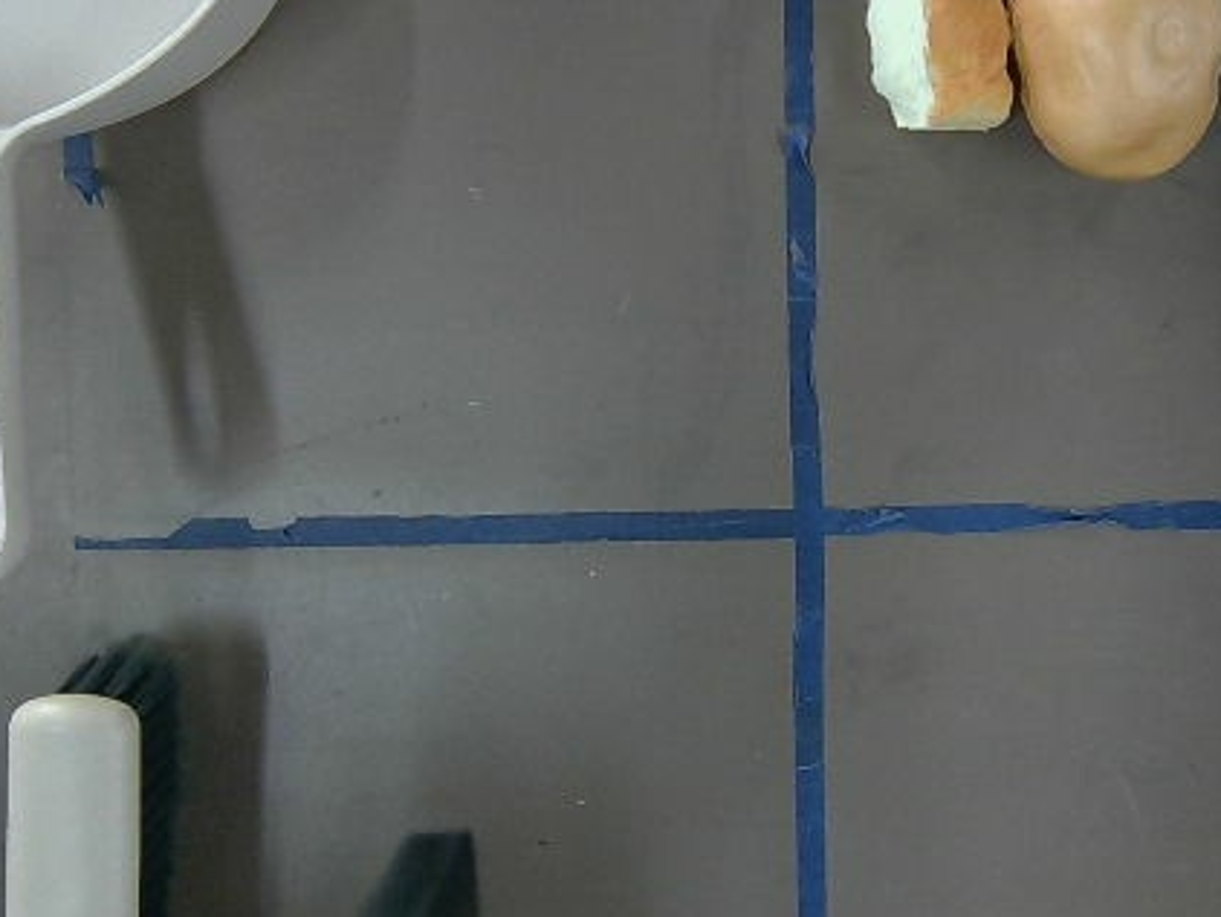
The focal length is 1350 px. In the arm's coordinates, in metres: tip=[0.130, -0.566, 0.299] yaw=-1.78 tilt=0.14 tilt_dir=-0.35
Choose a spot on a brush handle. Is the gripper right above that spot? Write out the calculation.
Brush handle: pixel (70, 840)
Going straight down, the gripper lands at: (798, 563)
Offset right in the image ≈ -0.223 m
Offset up in the image ≈ -0.074 m
Image right, in the arm's axes = (cos(yaw), sin(yaw)) = (cos(-1.78), sin(-1.78)) = (-0.208, -0.978)
Image up, in the arm's axes = (-sin(yaw), cos(yaw)) = (0.978, -0.208)
Move = offset right × image right + offset up × image up = -0.223 × (-0.208, -0.978) + (-0.074) × (0.978, -0.208) = (-0.026, 0.233) m
Target = tip + move = (0.130, -0.566) + (-0.026, 0.233) = (0.104, -0.333) m
Distance to move = √((-0.026)² + 0.233²) = 0.234 m
Lined up (within 0.02 m)? 0.234 ≥ 0.02, so no
